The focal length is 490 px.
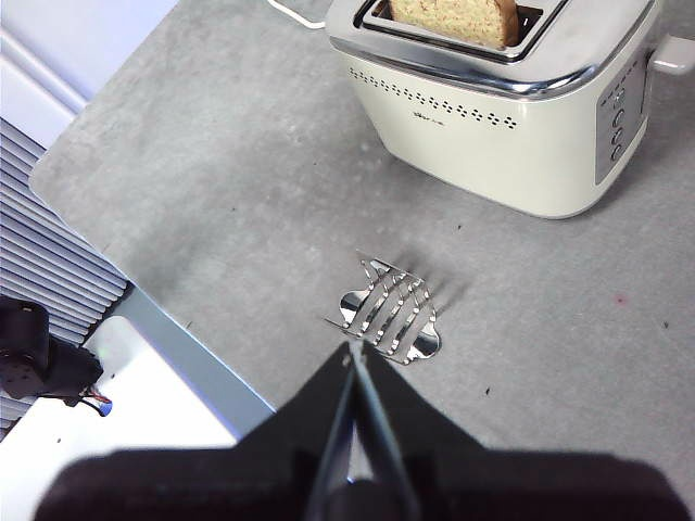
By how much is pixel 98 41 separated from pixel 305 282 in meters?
1.11

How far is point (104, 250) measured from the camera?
2.258ft

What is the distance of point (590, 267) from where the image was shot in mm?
422

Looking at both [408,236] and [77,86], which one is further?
[77,86]

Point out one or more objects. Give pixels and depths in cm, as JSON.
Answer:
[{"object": "rack", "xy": [391, 309], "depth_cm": 47.8}]

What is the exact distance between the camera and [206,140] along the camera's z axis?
27.95 inches

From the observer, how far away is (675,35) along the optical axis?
0.49 meters

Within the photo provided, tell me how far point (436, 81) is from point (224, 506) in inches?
13.73

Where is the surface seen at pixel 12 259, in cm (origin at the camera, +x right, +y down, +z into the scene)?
(-97.8, 0.3, 139.8)

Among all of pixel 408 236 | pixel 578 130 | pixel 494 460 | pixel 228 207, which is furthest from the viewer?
pixel 228 207

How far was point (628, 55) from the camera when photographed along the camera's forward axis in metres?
0.32

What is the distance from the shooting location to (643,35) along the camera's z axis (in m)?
0.32

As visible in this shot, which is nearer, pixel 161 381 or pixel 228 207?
pixel 161 381

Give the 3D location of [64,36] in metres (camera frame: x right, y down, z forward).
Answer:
(-0.719, -0.550, 1.209)

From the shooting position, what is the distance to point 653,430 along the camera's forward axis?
354 mm

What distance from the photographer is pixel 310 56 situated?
0.71 meters

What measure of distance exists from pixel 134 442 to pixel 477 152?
464mm

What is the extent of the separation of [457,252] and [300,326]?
17.8cm
